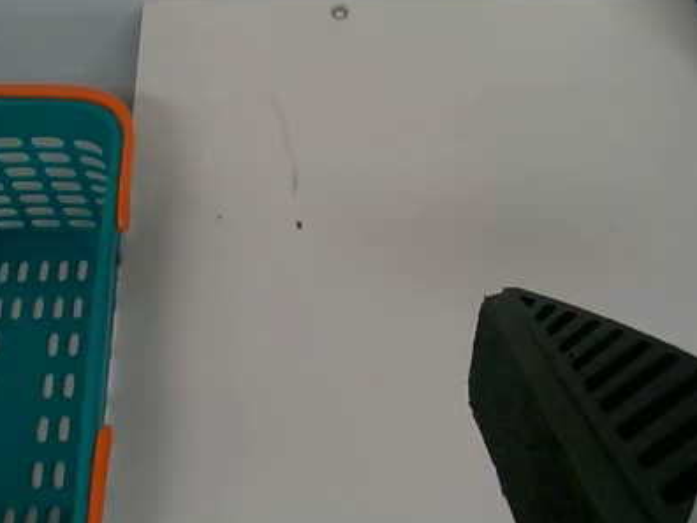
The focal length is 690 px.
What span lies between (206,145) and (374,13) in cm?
19.4

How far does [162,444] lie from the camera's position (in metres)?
0.426

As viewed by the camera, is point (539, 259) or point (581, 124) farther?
point (581, 124)

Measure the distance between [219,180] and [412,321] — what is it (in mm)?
176

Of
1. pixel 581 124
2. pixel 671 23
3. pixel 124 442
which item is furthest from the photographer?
pixel 671 23

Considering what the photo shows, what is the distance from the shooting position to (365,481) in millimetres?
430

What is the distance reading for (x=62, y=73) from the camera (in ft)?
2.130

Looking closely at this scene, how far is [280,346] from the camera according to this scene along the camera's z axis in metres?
0.460

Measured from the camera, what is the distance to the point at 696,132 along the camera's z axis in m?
0.570

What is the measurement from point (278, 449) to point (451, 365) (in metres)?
0.127

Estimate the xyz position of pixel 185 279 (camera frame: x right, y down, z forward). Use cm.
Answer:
(-11.5, 1.2, 47.4)

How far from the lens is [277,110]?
54.1 centimetres

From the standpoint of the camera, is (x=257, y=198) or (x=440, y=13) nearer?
(x=257, y=198)

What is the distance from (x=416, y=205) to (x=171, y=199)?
18.1 centimetres

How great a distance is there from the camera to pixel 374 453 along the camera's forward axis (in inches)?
17.23

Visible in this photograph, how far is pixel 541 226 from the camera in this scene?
1.704 ft

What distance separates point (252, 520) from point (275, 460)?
1.49 inches

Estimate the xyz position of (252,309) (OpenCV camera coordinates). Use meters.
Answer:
(-0.067, 0.033, 0.469)

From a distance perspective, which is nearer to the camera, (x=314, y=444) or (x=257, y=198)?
(x=314, y=444)

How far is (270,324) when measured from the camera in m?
0.466

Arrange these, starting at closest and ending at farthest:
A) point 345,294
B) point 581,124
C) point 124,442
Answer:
point 124,442, point 345,294, point 581,124

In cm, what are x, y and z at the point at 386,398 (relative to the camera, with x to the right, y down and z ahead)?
(2.3, 8.9, 45.3)

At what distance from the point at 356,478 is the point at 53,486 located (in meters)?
0.265
